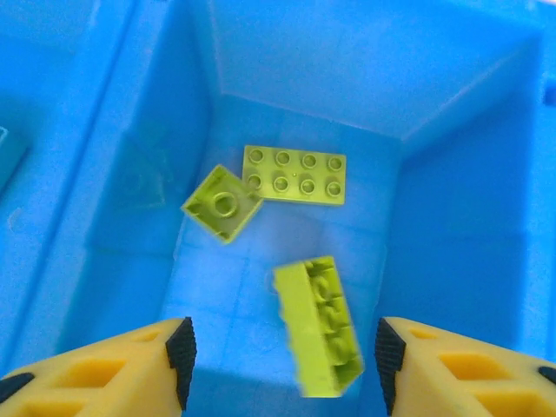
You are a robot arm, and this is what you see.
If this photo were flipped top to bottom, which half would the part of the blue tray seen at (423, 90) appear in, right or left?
right
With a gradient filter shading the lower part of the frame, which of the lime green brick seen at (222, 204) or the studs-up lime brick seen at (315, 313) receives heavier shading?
the studs-up lime brick
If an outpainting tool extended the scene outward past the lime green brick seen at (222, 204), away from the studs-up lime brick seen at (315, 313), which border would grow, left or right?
left
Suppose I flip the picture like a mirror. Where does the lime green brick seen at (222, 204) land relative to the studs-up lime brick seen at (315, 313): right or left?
right
